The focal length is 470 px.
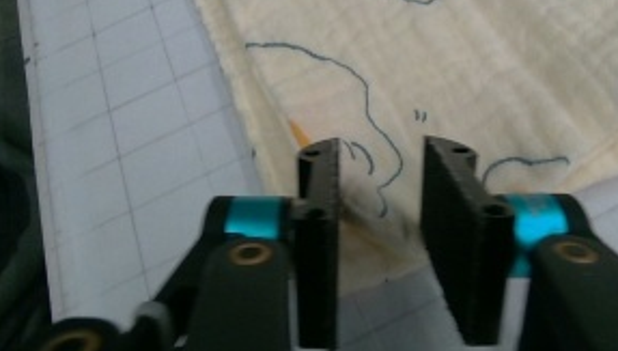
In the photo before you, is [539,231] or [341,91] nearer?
[539,231]

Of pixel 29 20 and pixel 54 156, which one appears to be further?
pixel 29 20

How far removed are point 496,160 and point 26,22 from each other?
182mm

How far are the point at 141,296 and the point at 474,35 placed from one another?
4.67 inches

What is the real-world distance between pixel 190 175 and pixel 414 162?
6.4 cm

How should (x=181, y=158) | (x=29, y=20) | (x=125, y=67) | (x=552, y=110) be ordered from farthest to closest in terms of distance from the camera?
(x=29, y=20) → (x=125, y=67) → (x=181, y=158) → (x=552, y=110)

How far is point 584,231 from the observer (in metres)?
0.072

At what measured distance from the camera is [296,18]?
0.155 m

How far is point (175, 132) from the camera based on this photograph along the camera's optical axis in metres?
0.145

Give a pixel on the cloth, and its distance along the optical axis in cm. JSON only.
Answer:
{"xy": [479, 33], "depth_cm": 13.6}

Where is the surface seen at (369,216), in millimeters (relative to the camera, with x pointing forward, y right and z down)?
(106, 14, 9)

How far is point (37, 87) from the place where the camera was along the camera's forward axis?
16.8 centimetres

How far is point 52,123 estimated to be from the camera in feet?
0.519

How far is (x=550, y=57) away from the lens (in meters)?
0.128

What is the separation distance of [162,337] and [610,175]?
0.105 m

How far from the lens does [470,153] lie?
89 mm

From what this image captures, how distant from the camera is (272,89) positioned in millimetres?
144

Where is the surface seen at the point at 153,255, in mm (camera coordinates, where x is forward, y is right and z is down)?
(128, -41, 21)
